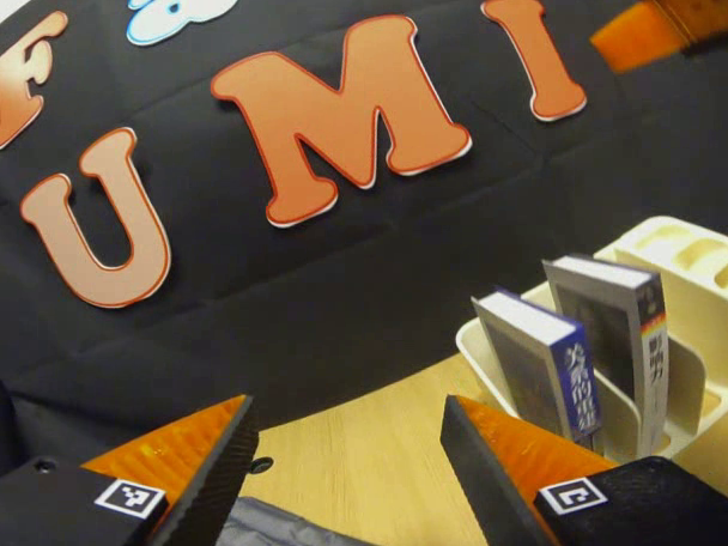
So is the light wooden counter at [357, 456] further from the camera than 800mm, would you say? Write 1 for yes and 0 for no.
0

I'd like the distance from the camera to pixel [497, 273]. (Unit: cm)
69.0cm

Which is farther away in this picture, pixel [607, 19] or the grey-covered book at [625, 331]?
Pixel [607, 19]

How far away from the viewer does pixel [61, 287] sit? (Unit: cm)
59.1cm

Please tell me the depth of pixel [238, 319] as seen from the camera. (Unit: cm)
65.1cm

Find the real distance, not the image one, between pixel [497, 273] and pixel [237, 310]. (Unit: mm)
480mm

